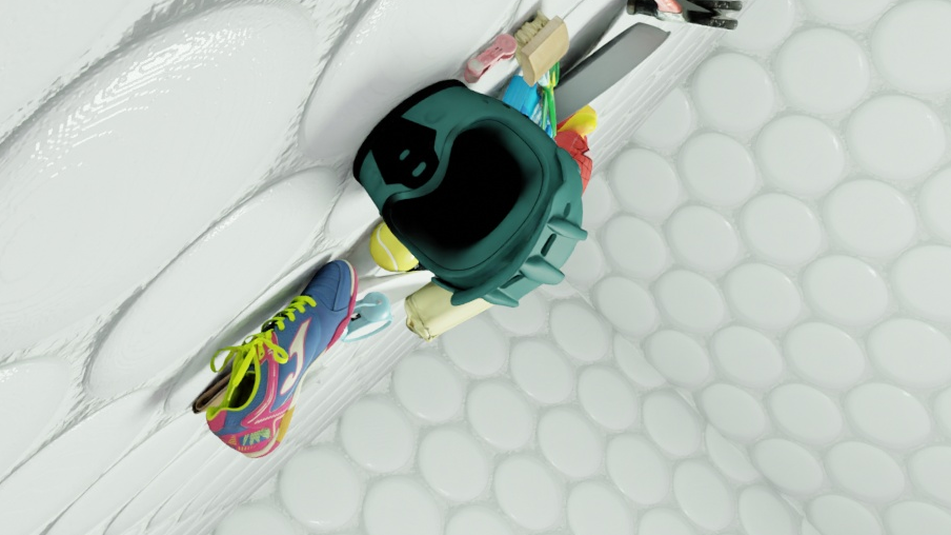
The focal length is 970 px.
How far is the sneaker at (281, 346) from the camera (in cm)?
102.8
